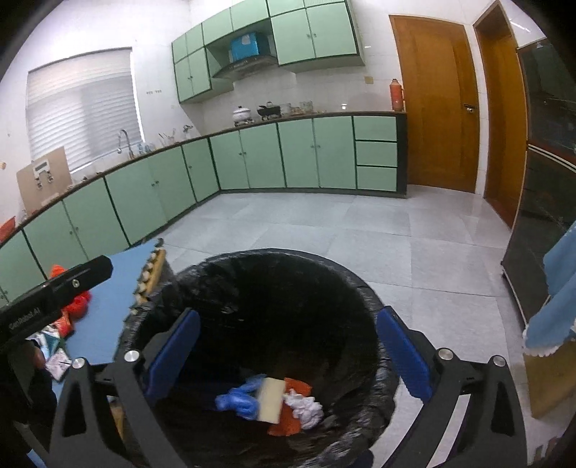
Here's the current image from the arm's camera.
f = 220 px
what depth is the point at [243, 197] at
[mm] 2380
What distance separates the orange scrap at pixel [286, 425] from the black bag at pixel [364, 299]? [mm] 296
Of the blue plastic bag at pixel [239, 401] and the blue foam mat at pixel [108, 324], which is a longer way from the camera? blue plastic bag
what is distance of the crumpled white tissue at pixel [306, 407] to the camera
[mm] 319
Let me know the depth of the black bag at pixel [364, 299]. [mm] 246
in the picture how much farther away the point at [436, 173] is than the orange scrap at pixel [286, 425]
[mm] 1647
distance from camera to the cream sponge at pixel [272, 400]? [mm] 325
